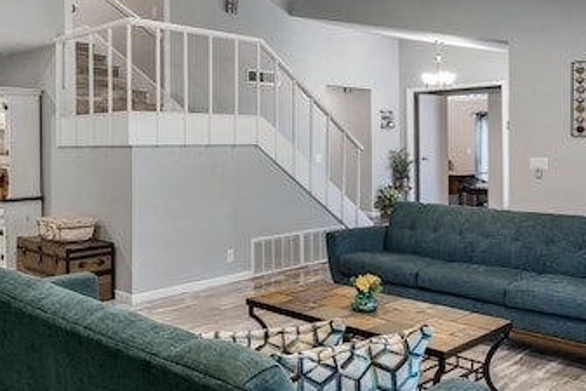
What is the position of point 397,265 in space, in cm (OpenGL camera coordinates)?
(79, -53, -504)

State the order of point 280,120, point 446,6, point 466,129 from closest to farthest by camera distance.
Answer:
point 446,6 < point 280,120 < point 466,129

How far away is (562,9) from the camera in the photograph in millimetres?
6241

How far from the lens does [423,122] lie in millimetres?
10912

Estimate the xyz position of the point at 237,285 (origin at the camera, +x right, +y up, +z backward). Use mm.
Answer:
(-559, -877, -6109)

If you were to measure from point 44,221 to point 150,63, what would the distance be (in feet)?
9.63

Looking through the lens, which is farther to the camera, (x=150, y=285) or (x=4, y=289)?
(x=150, y=285)

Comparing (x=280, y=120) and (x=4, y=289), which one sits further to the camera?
(x=280, y=120)

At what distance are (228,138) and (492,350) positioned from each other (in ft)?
11.2

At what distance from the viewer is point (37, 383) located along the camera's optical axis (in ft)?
6.98

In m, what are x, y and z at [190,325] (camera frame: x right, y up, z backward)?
(-0.80, -1.00, -4.78)

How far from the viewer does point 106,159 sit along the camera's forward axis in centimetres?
556

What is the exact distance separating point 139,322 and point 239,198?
14.6 feet

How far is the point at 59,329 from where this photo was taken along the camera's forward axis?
1955mm

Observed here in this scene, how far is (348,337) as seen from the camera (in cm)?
350

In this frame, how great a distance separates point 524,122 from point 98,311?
18.1ft

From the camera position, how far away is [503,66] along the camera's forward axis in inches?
378

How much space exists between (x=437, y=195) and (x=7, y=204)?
7.37 m

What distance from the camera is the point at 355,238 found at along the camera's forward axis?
5496mm

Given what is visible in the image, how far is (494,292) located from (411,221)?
1.24 meters

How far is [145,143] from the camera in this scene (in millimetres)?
5339

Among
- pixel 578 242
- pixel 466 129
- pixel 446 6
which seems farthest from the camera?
pixel 466 129

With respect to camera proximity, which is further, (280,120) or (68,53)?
(280,120)
